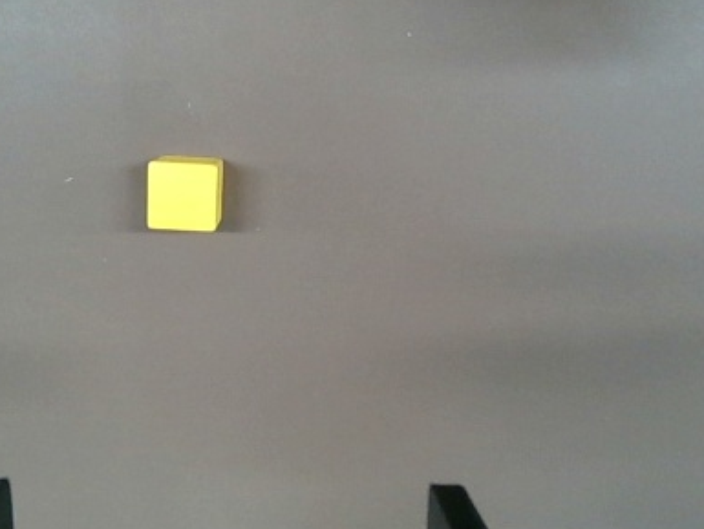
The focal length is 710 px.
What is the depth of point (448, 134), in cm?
54.7
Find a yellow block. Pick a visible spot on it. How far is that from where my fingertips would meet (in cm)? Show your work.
Where the fingertips would meet: at (226, 502), depth ≈ 16.4 cm
Yellow block: at (185, 185), depth ≈ 51.2 cm
Forward = object depth − fingertip depth = 51.2 − 16.4 = 34.8 cm
Right of the fingertips ≈ -5.3 cm
Down from the fingertips ≈ -10.2 cm
Straight-line distance = √(forward² + right² + down²) = √(34.8² + (-5.3)² + (-10.2)²) = 36.6 cm
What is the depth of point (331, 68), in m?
0.539
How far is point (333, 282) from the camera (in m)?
0.574
